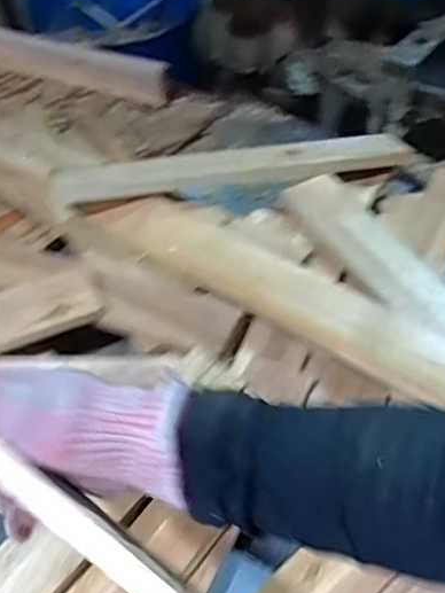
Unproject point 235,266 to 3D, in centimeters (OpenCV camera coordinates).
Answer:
(1.3, -2.9, 64.3)

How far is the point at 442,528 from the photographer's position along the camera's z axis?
0.947 ft

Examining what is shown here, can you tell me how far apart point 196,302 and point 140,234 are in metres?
0.108

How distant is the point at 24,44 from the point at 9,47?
33mm

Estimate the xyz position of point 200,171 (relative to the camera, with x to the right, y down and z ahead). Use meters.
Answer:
(-0.026, -0.140, 0.731)

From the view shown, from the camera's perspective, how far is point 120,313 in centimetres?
62.8

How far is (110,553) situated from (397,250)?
0.451 metres

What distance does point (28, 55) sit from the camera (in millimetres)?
1090

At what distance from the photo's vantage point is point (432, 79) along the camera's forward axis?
2.623ft

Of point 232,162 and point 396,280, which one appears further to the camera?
point 232,162

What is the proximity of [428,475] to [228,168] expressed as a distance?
503 mm

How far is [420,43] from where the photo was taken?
85.0 cm

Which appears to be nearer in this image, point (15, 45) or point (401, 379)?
point (401, 379)

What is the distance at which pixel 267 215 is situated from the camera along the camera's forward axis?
72.4cm

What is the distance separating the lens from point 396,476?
0.957 feet

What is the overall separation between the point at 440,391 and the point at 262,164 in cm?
32.9

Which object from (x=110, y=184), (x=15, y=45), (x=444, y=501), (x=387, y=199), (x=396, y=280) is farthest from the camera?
(x=15, y=45)

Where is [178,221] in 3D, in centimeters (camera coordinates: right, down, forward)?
(-4.8, -7.9, 69.2)

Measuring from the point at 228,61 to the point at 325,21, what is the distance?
1.162ft

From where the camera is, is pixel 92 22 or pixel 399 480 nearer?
pixel 399 480

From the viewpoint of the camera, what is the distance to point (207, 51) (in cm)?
144.2

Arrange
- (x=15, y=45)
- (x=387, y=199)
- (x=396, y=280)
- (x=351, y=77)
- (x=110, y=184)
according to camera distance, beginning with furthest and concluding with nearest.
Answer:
(x=15, y=45), (x=351, y=77), (x=387, y=199), (x=110, y=184), (x=396, y=280)

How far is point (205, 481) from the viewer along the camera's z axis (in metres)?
0.299
